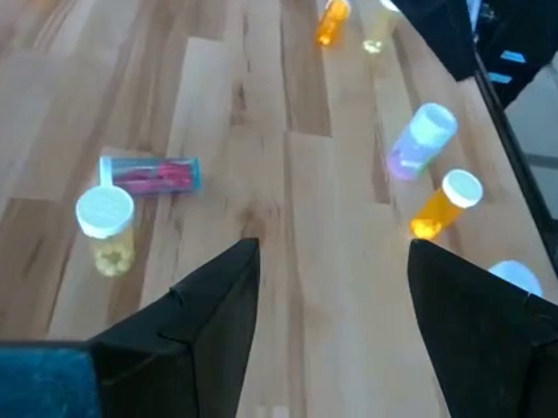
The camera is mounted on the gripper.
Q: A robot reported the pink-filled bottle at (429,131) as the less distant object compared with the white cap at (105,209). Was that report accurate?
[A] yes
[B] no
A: B
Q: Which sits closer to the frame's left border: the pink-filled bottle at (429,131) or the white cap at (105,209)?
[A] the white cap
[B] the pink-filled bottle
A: A
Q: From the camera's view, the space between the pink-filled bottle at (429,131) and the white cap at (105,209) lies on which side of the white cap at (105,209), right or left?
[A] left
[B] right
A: B
